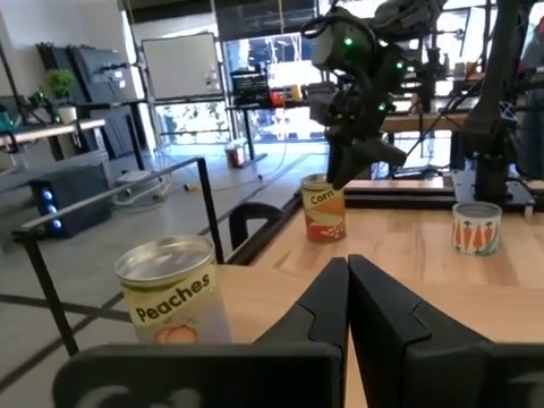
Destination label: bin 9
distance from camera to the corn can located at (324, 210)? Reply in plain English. Roughly 56.1 cm.
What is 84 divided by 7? 84 divided by 7 is 12.
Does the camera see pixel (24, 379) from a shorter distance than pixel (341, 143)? no
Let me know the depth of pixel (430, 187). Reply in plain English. It's 72.6 cm away.
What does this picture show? A gripper's view of a wooden table with labelled cans on and around it, with a dark robot arm and a bright workspace in the background.
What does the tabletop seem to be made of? It seems to be made of light-coloured wood.
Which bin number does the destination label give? Bin 9
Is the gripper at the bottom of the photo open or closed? It looks closed.
